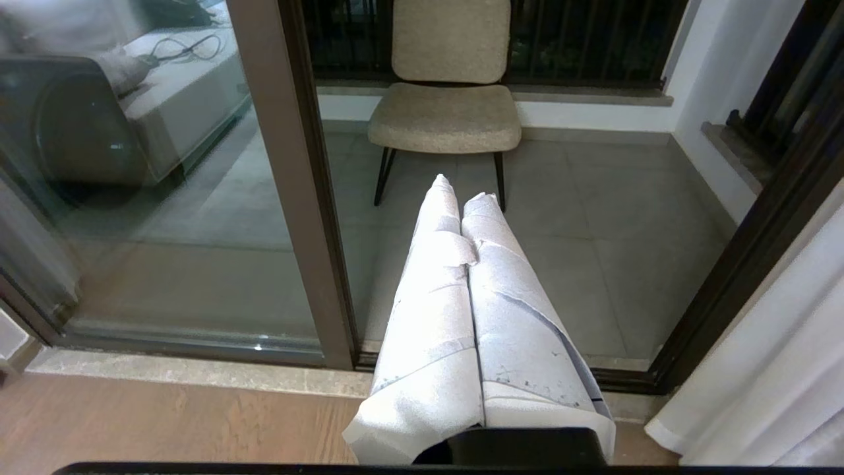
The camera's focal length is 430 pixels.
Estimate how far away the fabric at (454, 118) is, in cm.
181.4
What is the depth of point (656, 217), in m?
1.832
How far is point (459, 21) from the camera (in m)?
1.897
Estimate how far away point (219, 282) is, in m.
1.123
